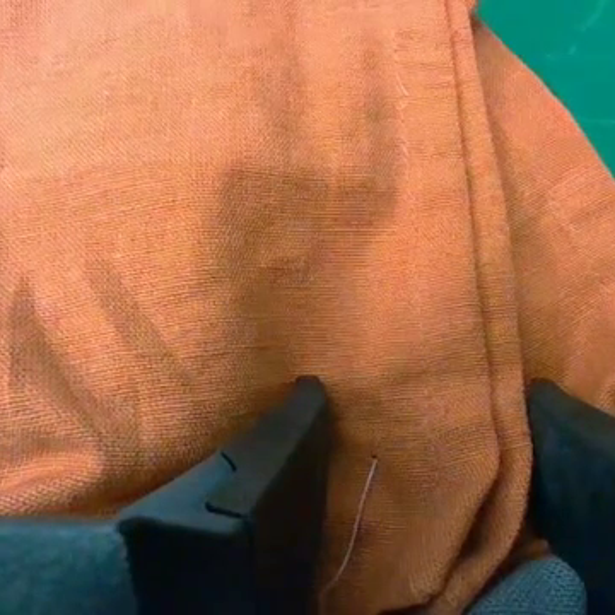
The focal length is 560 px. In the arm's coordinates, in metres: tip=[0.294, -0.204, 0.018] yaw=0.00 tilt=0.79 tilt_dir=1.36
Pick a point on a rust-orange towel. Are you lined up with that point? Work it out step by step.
Rust-orange towel: at (161, 222)
Going straight down, the gripper lands at: (421, 409)
Error right in the picture ≈ -0.052 m
Error up in the picture ≈ 0.030 m
Picture right, in the arm's axes = (cos(yaw), sin(yaw)) = (cos(0.00), sin(0.00)) = (1.000, 0.000)
Picture up, in the arm's axes = (-sin(yaw), cos(yaw)) = (0.000, 1.000)
Move = error right × picture right + error up × picture up = -0.052 × (1.000, 0.000) + 0.030 × (0.000, 1.000) = (-0.052, 0.030) m
New position = tip + move = (0.294, -0.204) + (-0.052, 0.030) = (0.242, -0.174) m
Length of the move = √((-0.052)² + 0.030²) = 0.060 m
Lined up (within 0.02 m)? 0.060 ≥ 0.02, so no
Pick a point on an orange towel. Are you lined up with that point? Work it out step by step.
Orange towel: at (477, 513)
Going straight down, the gripper lands at: (421, 409)
Error right in the picture ≈ 0.010 m
Error up in the picture ≈ -0.019 m
Picture right, in the arm's axes = (cos(yaw), sin(yaw)) = (cos(0.00), sin(0.00)) = (1.000, 0.000)
Picture up, in the arm's axes = (-sin(yaw), cos(yaw)) = (0.000, 1.000)
Move = error right × picture right + error up × picture up = 0.010 × (1.000, 0.000) + (-0.019) × (0.000, 1.000) = (0.010, -0.019) m
New position = tip + move = (0.294, -0.204) + (0.010, -0.019) = (0.304, -0.223) m
Length of the move = √(0.010² + (-0.019)²) = 0.021 m
Lined up (within 0.02 m)? 0.021 ≥ 0.02, so no
